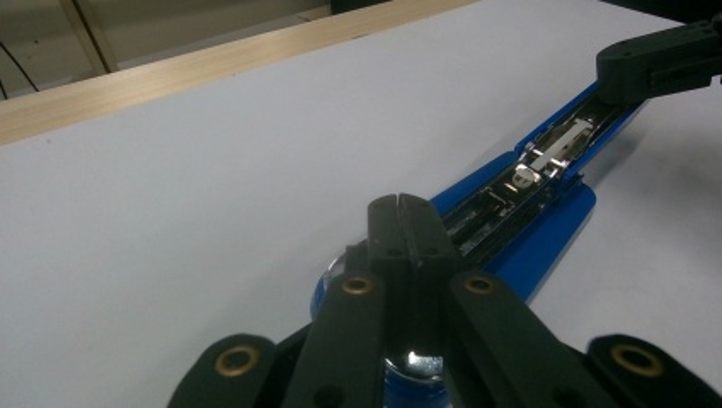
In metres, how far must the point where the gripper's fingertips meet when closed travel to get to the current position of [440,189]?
0.07

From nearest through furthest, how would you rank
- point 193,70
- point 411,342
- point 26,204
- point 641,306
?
1. point 411,342
2. point 641,306
3. point 26,204
4. point 193,70

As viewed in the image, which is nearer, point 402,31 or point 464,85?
point 464,85

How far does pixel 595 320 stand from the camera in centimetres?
13.5

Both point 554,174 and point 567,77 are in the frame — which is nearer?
point 554,174

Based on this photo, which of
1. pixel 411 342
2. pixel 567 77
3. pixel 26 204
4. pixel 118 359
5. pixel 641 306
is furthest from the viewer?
pixel 567 77

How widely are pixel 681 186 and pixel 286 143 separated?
0.21 meters

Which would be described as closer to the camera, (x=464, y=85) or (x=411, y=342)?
(x=411, y=342)

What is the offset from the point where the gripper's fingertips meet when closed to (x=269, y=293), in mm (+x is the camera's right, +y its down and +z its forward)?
(-44, 26, 24)

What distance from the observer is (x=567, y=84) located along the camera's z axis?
0.865ft

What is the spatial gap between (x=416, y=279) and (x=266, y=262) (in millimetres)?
85

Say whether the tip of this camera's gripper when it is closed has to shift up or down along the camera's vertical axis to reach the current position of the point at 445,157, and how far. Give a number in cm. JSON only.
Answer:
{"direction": "up", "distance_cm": 3.3}

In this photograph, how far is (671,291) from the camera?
145 millimetres

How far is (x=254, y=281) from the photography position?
14.1 cm

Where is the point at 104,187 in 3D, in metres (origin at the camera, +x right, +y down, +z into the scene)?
(-0.120, -0.008, 0.171)

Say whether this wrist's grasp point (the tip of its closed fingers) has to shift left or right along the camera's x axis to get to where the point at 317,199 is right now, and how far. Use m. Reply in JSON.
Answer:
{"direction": "left", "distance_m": 0.030}

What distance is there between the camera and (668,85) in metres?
0.16

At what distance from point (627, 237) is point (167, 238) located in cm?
20.0

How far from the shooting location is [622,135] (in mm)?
221

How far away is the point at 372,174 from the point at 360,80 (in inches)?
3.79

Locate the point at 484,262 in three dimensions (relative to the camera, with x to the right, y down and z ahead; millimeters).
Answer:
(34, 16, 103)

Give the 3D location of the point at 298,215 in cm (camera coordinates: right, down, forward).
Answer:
(-2.8, 0.5, 16.5)

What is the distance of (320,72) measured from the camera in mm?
260

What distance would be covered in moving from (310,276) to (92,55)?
1.32 m

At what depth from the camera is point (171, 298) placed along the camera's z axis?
0.13 m

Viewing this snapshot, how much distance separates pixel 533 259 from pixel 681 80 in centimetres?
10.0

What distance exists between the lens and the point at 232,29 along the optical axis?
1347 mm
